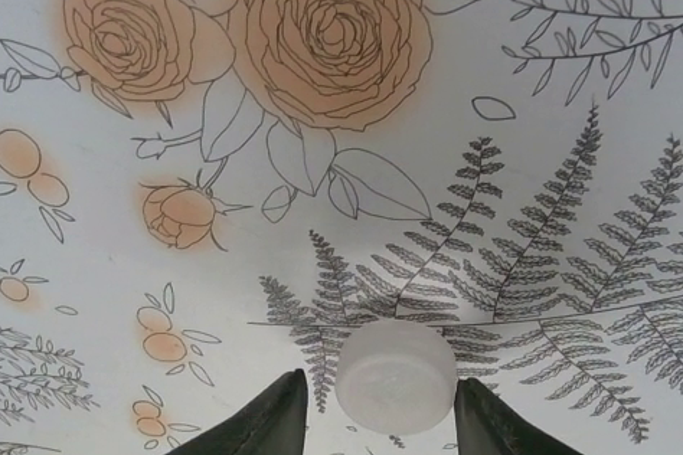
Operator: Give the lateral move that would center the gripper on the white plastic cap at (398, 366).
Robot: 0.5 cm to the right.
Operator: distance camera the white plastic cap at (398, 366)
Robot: 13.6 cm.
